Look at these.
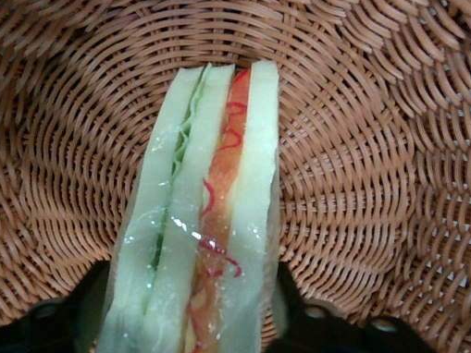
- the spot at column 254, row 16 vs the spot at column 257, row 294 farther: spot at column 254, row 16
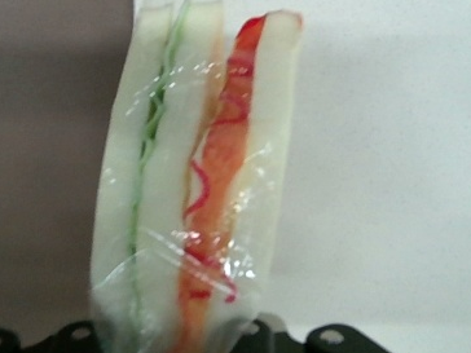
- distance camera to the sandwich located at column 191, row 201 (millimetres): 121
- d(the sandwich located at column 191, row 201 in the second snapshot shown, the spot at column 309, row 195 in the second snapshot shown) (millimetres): 128
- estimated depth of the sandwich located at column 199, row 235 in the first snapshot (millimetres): 118
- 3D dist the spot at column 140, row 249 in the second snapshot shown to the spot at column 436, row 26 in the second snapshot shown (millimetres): 164
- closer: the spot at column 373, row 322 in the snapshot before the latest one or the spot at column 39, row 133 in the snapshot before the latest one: spot at column 373, row 322 in the snapshot before the latest one
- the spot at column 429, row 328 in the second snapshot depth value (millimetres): 258
